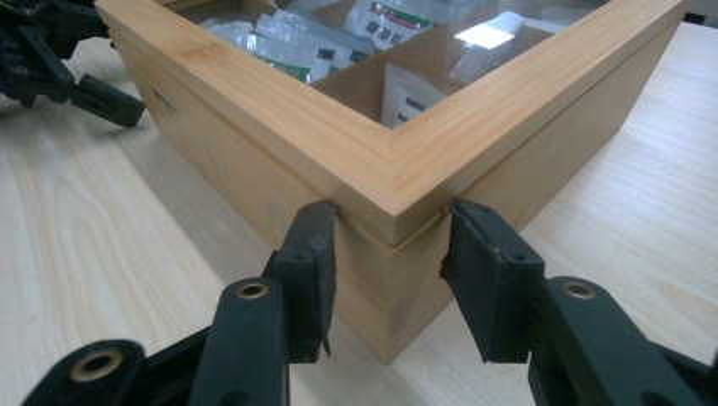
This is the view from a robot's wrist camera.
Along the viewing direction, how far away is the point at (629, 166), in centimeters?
Approx. 22.1 cm
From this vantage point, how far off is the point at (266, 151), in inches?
Approx. 4.3 in
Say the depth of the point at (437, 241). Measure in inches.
Approx. 3.8 in
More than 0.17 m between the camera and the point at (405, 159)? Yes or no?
No
